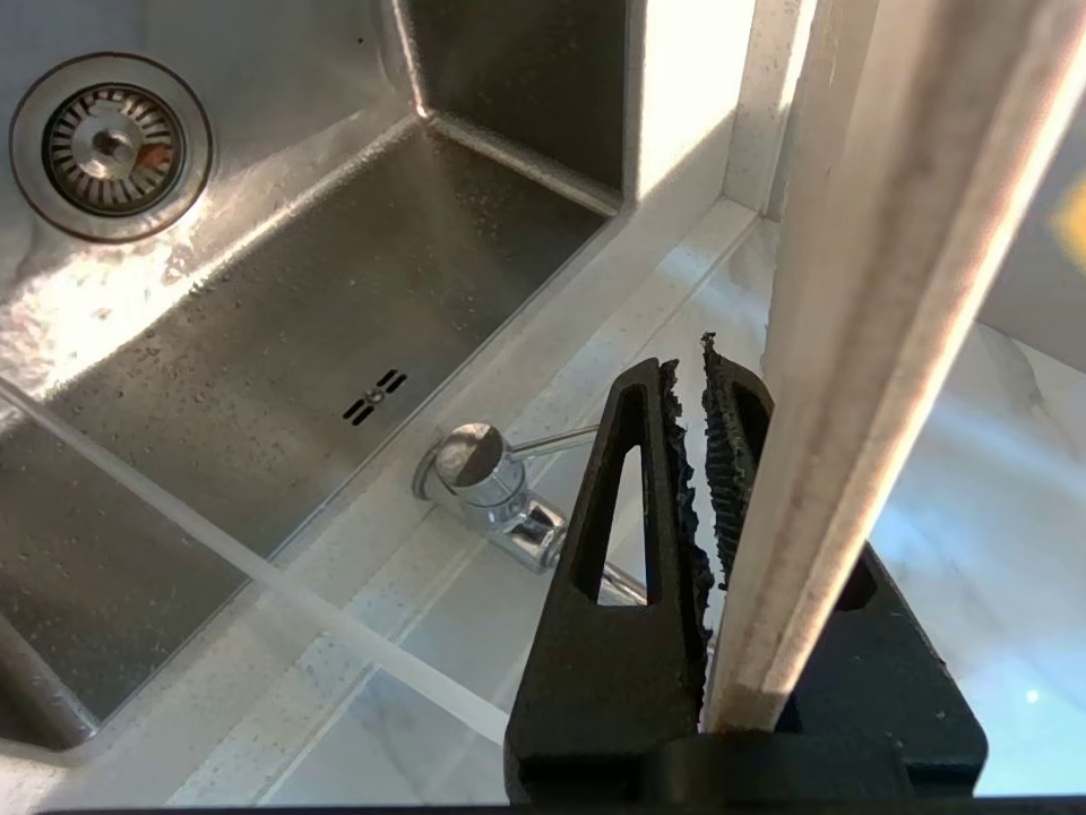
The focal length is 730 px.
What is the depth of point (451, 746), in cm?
48.0
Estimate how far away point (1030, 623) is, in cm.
53.9
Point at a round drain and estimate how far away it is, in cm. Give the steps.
Location: (109, 122)
Opposite edges: (110, 54), (110, 241)
Span in the image = 241 − 54 = 187 px
Actual span ≈ 11.3 cm
Distance = focal length × actual span ÷ span in the image = 730 × 11.3 ÷ 187 = 44.1 cm
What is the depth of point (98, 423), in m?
0.47
